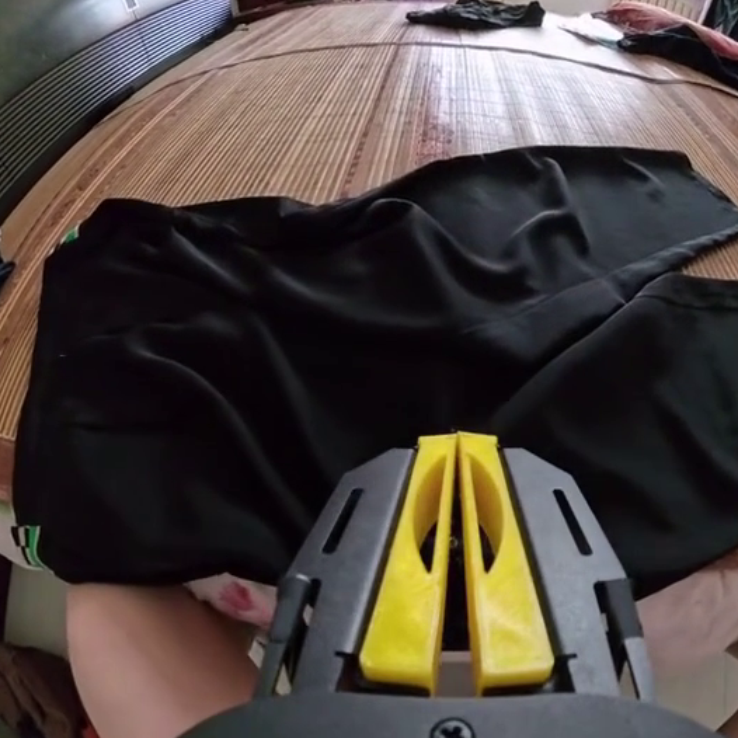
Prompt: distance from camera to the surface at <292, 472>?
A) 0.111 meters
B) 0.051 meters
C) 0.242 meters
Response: C)

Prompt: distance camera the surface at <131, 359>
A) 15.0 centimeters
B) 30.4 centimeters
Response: B)

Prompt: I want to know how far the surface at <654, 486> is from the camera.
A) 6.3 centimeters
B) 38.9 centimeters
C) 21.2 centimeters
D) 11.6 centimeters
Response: C)

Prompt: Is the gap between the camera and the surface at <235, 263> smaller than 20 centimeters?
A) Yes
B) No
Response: B)

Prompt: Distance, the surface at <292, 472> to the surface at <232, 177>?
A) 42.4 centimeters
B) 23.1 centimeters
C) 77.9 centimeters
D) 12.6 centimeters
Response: A)

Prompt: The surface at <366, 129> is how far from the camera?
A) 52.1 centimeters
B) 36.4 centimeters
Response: A)

